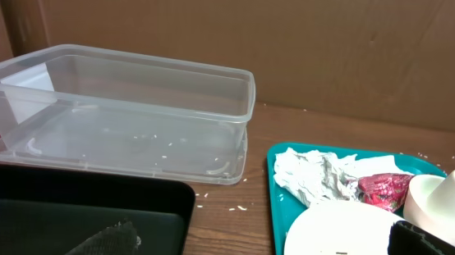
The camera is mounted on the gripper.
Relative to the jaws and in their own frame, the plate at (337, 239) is 8.3 centimetres right, 15.9 centimetres down and 14.3 centimetres forward.
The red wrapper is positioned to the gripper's right.
